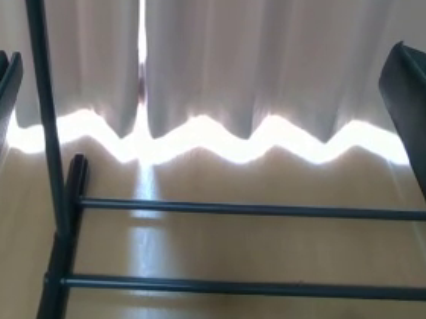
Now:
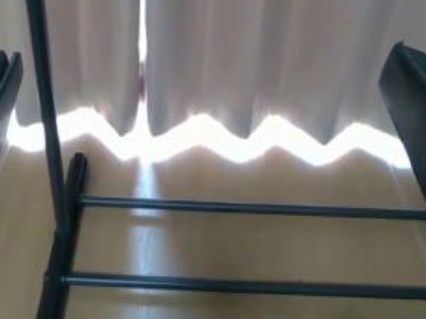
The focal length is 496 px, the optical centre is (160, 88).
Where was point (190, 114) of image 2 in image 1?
[191, 115]
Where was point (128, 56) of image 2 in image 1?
[128, 58]
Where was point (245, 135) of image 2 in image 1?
[246, 136]
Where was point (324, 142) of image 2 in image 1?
[324, 140]
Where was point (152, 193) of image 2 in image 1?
[153, 195]
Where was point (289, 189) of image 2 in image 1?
[289, 189]
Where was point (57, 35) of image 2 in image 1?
[56, 37]
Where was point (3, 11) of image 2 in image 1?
[2, 13]
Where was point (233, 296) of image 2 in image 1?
[234, 298]
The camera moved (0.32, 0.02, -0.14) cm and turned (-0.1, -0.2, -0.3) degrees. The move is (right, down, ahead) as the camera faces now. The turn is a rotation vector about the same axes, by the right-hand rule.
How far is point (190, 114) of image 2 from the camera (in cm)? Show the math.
Same point in image 1: (191, 115)
Lens distortion: small
Without the rotation = (191, 115) rotated by (0.1, 0.2, 0.3) degrees = (193, 114)
Parallax in x = 193 - 190 = 3 px, too small to triangulate
Estimated depth ~ 106.7 cm
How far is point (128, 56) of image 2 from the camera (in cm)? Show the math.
Same point in image 1: (128, 58)
Lens distortion: small
Without the rotation = (128, 58) rotated by (0.1, 0.2, 0.3) degrees = (130, 57)
Parallax in x = 130 - 128 = 2 px, too small to triangulate
Estimated depth ~ 96.0 cm
